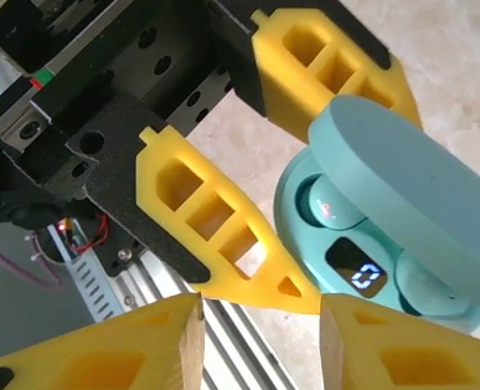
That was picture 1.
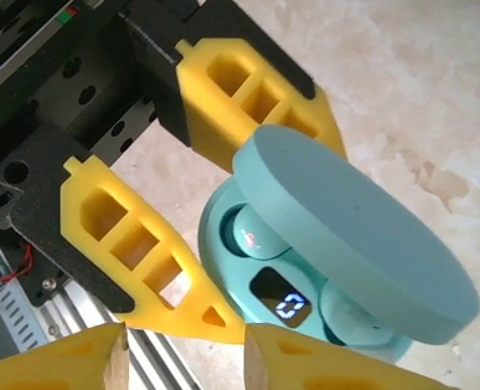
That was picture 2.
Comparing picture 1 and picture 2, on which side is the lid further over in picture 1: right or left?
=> right
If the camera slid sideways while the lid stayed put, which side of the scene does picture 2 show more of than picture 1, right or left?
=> right
